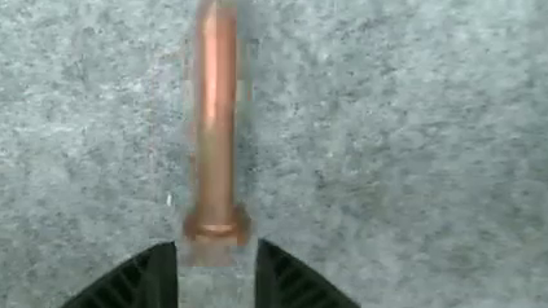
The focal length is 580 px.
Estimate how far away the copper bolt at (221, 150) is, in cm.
16.3
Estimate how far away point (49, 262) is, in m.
0.197
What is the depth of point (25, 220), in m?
0.190
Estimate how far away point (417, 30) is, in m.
0.151
